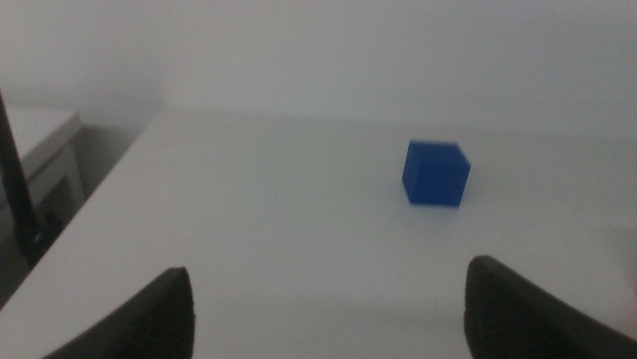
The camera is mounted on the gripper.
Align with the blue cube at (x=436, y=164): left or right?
right

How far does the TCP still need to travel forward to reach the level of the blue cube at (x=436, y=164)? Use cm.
30.8

